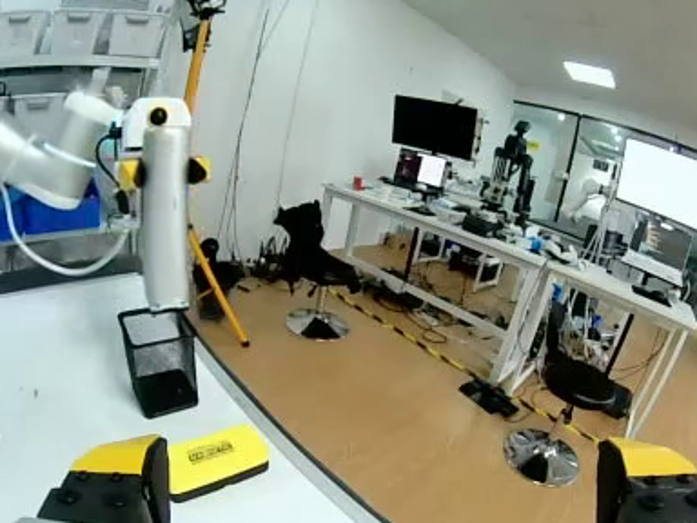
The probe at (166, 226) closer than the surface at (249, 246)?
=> Yes
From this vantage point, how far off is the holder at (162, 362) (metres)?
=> 0.35 metres
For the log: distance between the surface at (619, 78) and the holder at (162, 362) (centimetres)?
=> 486 centimetres
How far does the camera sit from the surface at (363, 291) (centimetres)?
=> 290 centimetres
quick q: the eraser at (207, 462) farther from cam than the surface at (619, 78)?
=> No
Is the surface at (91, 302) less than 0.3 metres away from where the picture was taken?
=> No
